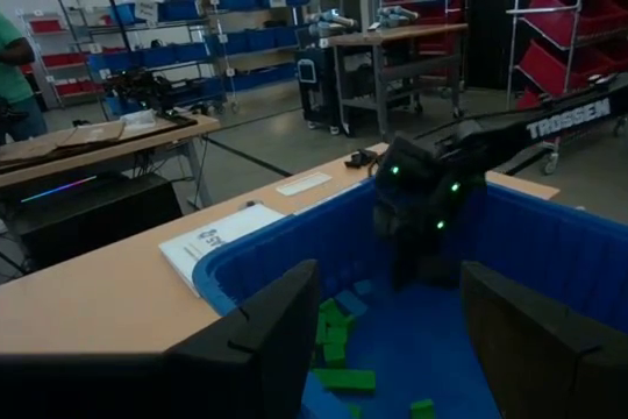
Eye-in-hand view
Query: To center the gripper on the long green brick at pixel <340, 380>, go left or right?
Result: left
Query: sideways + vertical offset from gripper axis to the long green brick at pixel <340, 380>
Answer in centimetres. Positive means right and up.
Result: -3.7, -31.7
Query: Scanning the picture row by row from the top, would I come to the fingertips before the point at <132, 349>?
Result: yes
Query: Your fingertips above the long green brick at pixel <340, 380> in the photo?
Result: yes
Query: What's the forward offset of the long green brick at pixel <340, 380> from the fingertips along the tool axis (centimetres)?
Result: 29.0
